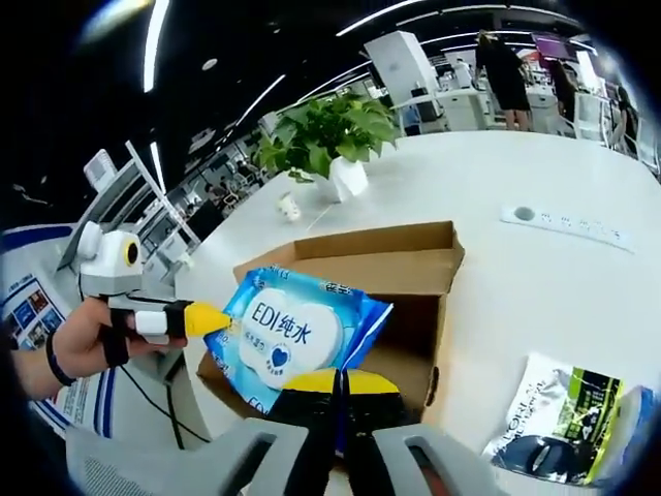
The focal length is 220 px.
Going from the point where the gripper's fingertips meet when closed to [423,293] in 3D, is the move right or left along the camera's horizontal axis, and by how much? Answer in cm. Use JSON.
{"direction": "right", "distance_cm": 6.0}

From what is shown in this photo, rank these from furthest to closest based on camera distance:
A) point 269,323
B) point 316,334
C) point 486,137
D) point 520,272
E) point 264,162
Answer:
1. point 486,137
2. point 264,162
3. point 520,272
4. point 269,323
5. point 316,334

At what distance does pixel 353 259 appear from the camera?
34.4 centimetres

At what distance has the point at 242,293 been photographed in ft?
0.659

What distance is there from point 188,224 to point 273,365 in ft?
8.248

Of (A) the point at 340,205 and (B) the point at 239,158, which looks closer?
(A) the point at 340,205

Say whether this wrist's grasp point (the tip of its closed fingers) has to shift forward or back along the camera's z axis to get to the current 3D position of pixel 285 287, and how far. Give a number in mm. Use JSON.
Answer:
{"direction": "forward", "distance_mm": 49}

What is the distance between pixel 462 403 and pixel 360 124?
0.514 meters

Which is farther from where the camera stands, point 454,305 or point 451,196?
point 451,196

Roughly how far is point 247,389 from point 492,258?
0.330 metres

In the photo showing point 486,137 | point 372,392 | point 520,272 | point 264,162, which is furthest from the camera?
point 486,137

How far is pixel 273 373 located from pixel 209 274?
77.4 centimetres

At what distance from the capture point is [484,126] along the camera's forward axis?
2100 mm

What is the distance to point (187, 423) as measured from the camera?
3.628ft

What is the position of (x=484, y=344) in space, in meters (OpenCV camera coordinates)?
(0.160, 0.087, 0.191)

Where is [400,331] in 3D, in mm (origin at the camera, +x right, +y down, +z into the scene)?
(66, 71, 225)

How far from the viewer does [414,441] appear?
0.047 m

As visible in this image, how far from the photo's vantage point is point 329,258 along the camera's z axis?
1.270ft

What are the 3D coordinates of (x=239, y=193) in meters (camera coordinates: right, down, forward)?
(-2.529, -1.812, 4.857)

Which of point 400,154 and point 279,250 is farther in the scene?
point 400,154

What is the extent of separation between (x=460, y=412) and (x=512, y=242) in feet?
0.830

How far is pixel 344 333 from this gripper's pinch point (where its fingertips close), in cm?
1.6

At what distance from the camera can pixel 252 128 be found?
4.737m

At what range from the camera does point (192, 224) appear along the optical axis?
2.006 m

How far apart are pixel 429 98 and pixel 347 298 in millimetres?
3555

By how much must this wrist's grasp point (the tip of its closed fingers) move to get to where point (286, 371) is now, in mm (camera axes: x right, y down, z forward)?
(-47, 16, 4)

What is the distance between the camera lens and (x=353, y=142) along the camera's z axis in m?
0.459
